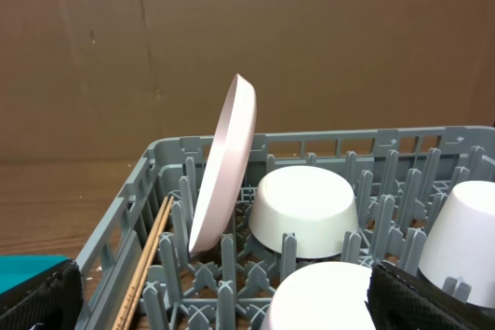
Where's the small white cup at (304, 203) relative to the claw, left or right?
Going by the photo, right.
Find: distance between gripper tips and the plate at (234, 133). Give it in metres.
0.147 meters from the fingertips.
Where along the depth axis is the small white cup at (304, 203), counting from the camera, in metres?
Depth: 0.289 meters.
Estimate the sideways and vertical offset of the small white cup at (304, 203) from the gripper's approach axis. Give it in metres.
Shift 0.076 meters right and 0.081 meters down.
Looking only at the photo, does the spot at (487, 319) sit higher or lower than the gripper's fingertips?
The spot at (487, 319) is lower in the photo.
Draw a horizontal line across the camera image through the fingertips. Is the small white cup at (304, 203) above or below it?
In the camera image, the small white cup at (304, 203) is above the fingertips.
